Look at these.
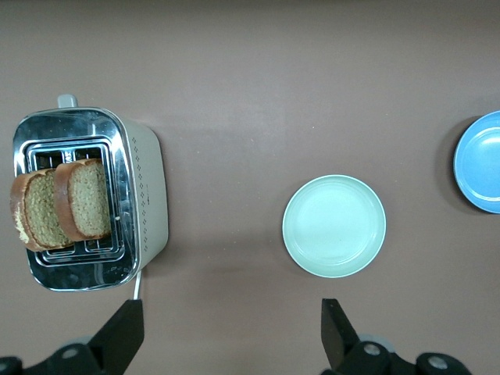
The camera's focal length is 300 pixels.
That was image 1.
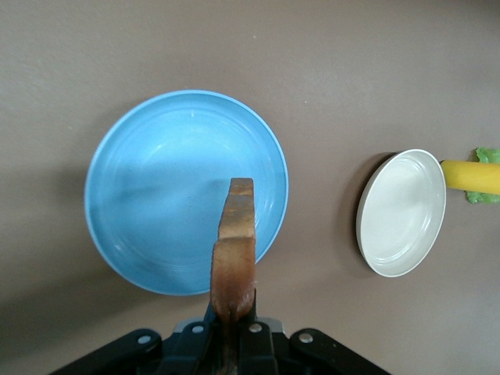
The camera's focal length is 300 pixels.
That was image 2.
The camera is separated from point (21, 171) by 24 cm.
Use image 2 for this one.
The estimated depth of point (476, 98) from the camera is 54 cm.
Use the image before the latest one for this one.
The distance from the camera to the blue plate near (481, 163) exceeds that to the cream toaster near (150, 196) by 12 cm.
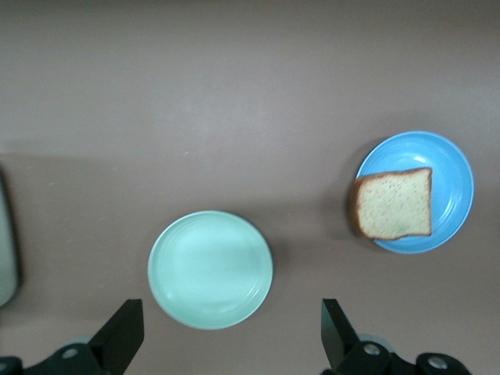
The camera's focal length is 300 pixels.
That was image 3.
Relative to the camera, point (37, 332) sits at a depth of 52 cm.
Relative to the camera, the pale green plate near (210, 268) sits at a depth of 51 cm.
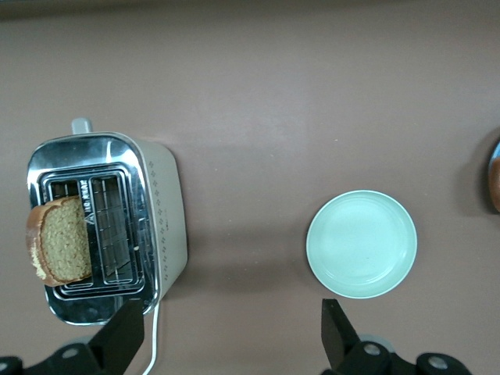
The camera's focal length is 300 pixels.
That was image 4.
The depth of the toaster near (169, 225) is 45 cm.
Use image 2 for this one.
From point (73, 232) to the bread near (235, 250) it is 20 cm.
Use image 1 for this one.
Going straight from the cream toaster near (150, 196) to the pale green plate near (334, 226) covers 35 cm.
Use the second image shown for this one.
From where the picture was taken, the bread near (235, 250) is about 13 cm away.
